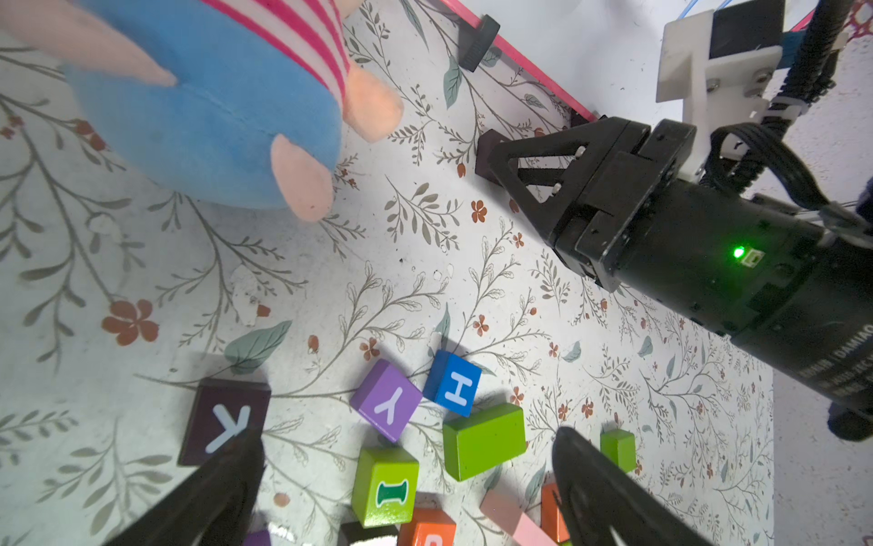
Relative to the claw's center line in the wrist camera, how far up or down is the striped shirt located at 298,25?
Options: 11 centimetres down | 11 centimetres up
11 centimetres up
Please say if the striped shirt is on the left or right of the tool.
Options: right | left
left
The distance from the gripper fingertips to the whiteboard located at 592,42 is what?
Options: 29 centimetres | 17 centimetres | 50 centimetres | 10 centimetres
29 centimetres
How far is the pale pink block located at 498,507 from the end effector fingertips?
Options: 15 centimetres | 25 centimetres
15 centimetres
In gripper-forward terms, how far away is the striped shirt from the tips?
Options: 6 centimetres | 5 centimetres | 9 centimetres
6 centimetres
